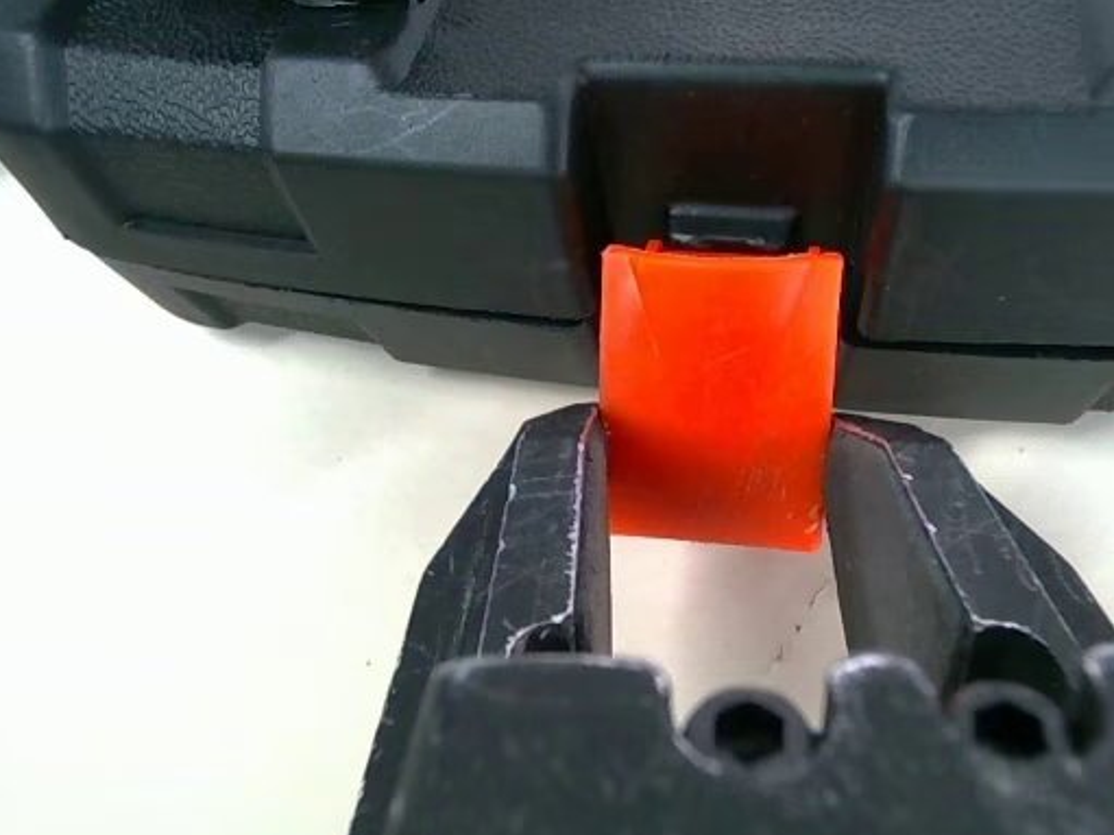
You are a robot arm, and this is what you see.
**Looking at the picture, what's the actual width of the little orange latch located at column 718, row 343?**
I'd say 2.7 cm.

